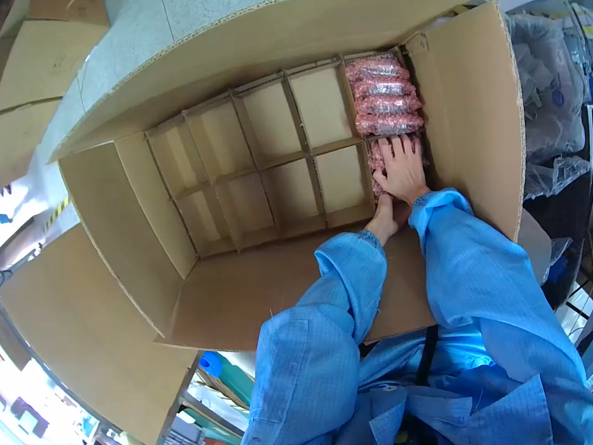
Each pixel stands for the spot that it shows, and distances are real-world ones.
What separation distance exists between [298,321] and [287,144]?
0.413 m

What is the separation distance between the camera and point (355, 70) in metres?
0.384

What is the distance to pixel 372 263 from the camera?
364 mm

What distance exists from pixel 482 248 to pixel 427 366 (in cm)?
24.6

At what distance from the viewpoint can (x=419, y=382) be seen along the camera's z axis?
1.069ft

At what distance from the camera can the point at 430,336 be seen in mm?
354

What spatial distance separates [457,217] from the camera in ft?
0.985

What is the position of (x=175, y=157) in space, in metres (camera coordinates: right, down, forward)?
(-0.314, -0.164, 0.571)

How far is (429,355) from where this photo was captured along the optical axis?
34.5 centimetres

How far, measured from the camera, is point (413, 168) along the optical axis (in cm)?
43.7

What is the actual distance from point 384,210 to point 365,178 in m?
0.149

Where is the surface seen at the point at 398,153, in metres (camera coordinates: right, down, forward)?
(0.200, -0.136, 0.446)

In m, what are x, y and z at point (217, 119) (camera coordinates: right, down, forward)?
(-0.194, -0.247, 0.543)

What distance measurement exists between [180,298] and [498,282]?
0.566 m

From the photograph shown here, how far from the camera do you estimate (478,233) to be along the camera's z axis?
0.256 m

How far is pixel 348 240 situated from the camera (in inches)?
15.09
